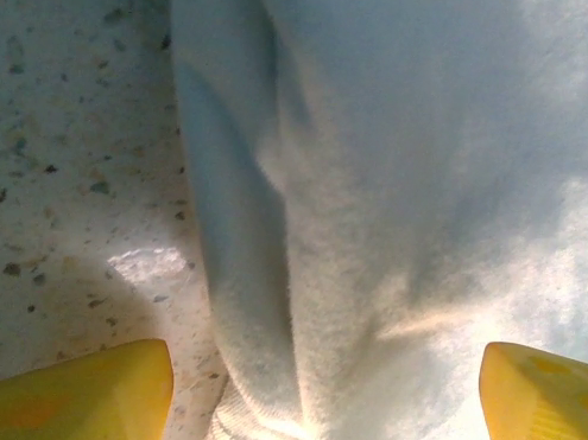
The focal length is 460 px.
<question>please estimate depth for point 1,222</question>
<answer>7.5 centimeters</answer>
<question>please estimate depth for point 255,165</question>
<answer>7.9 centimeters</answer>
<question>distance point 228,231 and point 242,337</question>
<answer>2.1 centimeters</answer>
<question>how far away is point 242,337 from the camera in this shot</question>
<answer>8.9 centimeters</answer>
<question>From where this photo was taken, how far away is point 228,231?</question>
<answer>8.1 centimeters</answer>
<question>If I'm looking through this camera, how far away is point 21,212?</question>
<answer>7.5 centimeters</answer>
